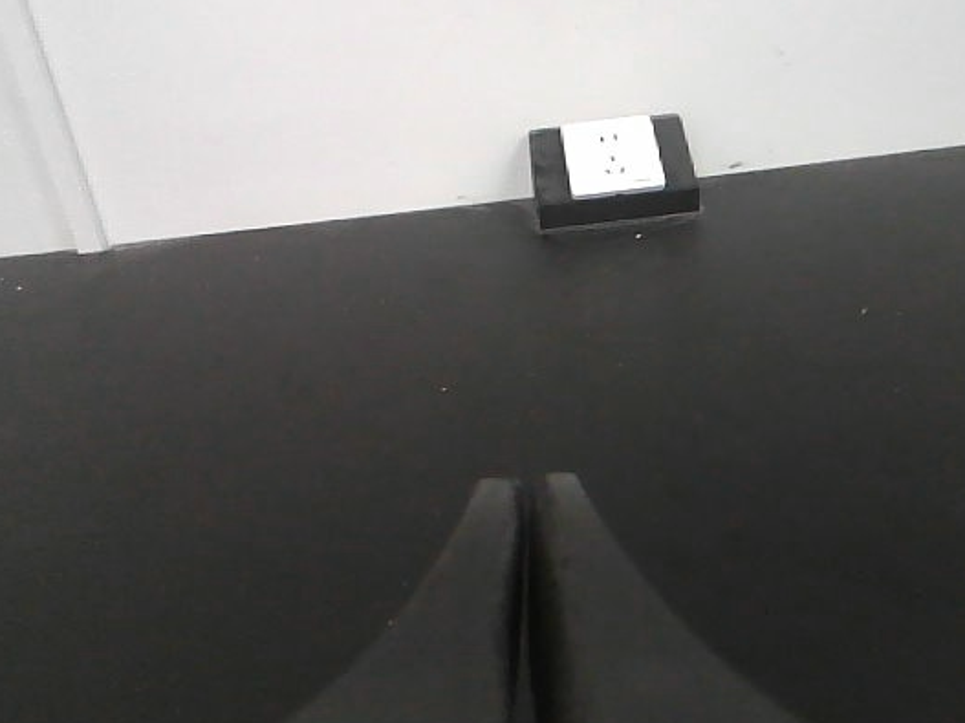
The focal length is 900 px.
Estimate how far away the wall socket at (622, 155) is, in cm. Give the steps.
Physical size ≈ 8.5 cm
Edges: (566, 162), (658, 151)
Apparent size = √((658 − 566)² + (162 − 151)²) = 93 px
Distance = focal length × physical size ÷ apparent size = 900 × 8.5 ÷ 93 = 82.3 cm
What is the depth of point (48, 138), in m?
0.83
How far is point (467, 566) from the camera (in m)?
0.09
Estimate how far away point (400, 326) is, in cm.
67.2
